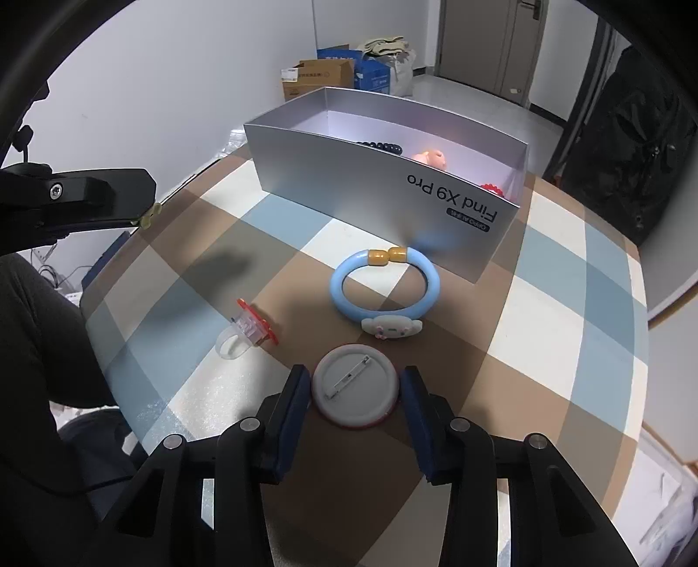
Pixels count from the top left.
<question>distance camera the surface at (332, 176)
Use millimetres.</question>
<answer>The depth is 147 mm.</answer>
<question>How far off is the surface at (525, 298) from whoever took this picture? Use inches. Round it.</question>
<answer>6 in or so.</answer>
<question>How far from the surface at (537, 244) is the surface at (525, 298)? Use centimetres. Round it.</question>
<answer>Approximately 6 cm.</answer>
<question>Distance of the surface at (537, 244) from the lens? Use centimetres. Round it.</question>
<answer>It's 17 cm away.</answer>
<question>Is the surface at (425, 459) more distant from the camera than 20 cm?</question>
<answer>No</answer>
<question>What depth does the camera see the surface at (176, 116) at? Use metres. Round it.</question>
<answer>0.59 m.</answer>
